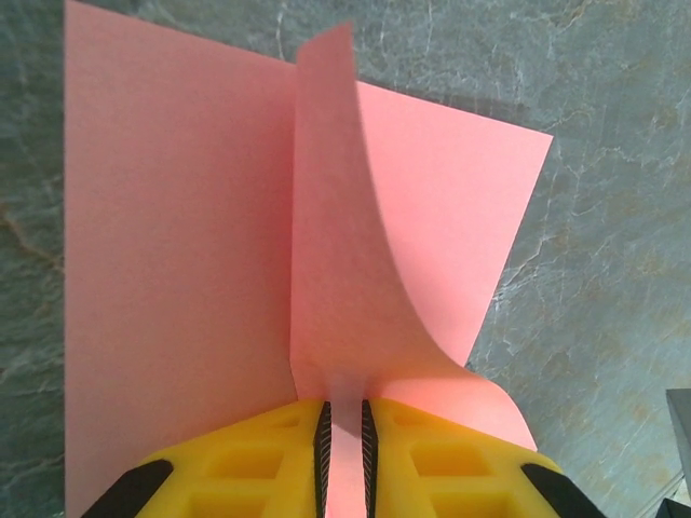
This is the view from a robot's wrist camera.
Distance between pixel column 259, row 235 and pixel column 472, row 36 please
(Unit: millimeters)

58mm

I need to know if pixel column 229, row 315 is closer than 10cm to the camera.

Yes

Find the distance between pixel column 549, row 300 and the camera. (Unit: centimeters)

14.6cm

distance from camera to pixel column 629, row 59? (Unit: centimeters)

12.1cm

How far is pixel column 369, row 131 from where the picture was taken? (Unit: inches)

3.0in

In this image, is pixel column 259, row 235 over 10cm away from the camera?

No

